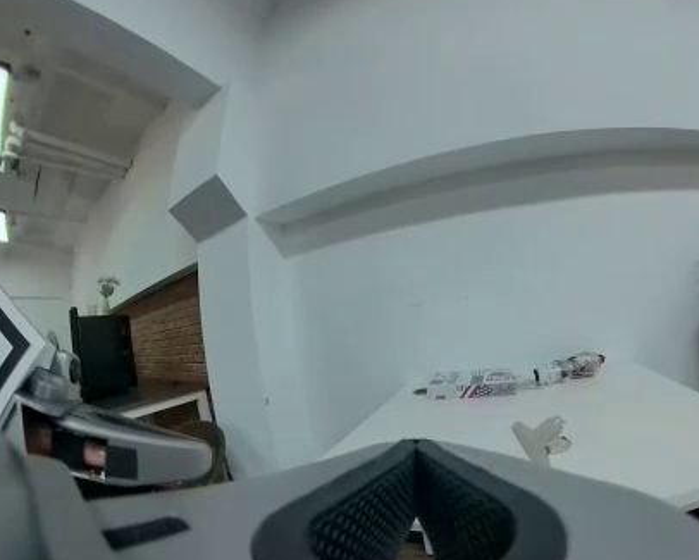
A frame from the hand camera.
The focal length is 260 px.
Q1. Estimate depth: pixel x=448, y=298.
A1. 0.832 meters

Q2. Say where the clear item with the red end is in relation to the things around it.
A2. It is on the white table, just to the right of the patterned box-like item.

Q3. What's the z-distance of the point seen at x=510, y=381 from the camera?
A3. 0.573 meters

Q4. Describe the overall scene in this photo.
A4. The view looks across a bright room with plain white walls and a white table holding a few small items. Dark gripper fingers with a textured surface fill the bottom edge, and part of a grey device is at the lower left. Further back on the left are a black screen-like object, a brick-patterned wall section and ceiling lights.

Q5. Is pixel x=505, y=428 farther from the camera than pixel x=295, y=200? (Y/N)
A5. N

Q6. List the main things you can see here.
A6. There is a white table, a patterned box-like item, a clear item with a red end, a pale clip-like object, dark gripper fingers, a black screen-like object, a small vase of flowers and a brick-patterned wall section.

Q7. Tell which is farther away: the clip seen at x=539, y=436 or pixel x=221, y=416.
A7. Pixel x=221, y=416

